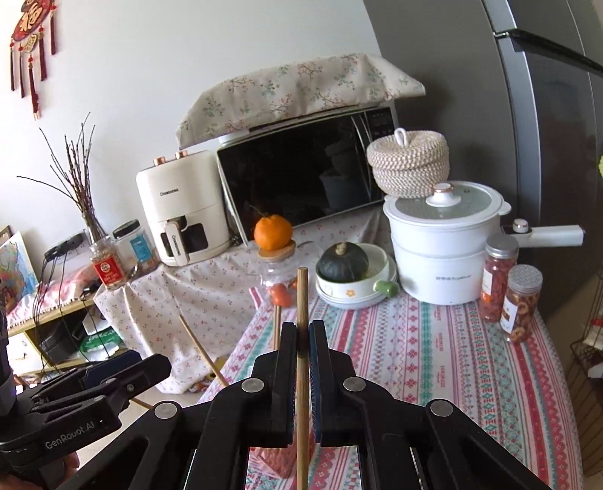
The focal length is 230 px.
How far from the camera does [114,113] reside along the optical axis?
0.74 metres

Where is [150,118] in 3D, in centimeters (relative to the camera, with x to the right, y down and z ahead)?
(-53.7, -47.7, 79.1)

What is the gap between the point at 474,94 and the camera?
510 mm

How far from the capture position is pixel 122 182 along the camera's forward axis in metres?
0.85

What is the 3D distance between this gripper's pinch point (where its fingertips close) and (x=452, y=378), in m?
0.34

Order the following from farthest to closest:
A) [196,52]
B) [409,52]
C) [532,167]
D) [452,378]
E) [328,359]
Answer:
[196,52], [409,52], [532,167], [452,378], [328,359]

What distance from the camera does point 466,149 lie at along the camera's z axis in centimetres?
63.3

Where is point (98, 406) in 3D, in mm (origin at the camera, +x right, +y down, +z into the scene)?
(-109, 82, 102)

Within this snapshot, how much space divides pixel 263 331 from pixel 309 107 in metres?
0.51

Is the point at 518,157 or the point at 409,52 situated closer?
the point at 518,157

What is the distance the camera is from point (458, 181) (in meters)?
0.53

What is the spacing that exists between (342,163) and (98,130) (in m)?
0.88

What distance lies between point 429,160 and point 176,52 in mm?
903

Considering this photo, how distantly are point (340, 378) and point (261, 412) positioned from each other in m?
0.03

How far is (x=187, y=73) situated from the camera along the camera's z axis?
29.99 inches

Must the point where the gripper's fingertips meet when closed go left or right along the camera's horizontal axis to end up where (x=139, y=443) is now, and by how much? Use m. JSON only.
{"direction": "left", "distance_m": 0.044}

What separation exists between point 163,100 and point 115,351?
0.87 meters

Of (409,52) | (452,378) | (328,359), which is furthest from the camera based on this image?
(409,52)

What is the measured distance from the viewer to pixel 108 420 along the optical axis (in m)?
0.10

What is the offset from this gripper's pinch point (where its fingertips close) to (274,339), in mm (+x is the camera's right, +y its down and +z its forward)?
(-58, 133, 403)

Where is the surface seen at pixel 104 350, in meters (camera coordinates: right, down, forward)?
(-0.683, 0.334, 0.743)

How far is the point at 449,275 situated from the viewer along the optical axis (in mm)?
433

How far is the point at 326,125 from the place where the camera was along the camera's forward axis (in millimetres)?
621

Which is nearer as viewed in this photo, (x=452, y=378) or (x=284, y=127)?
(x=452, y=378)

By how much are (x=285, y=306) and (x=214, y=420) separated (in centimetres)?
55.7

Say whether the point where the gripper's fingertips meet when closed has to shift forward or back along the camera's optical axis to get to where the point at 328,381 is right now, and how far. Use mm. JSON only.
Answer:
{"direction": "back", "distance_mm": 46}

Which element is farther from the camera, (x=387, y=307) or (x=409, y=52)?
(x=409, y=52)
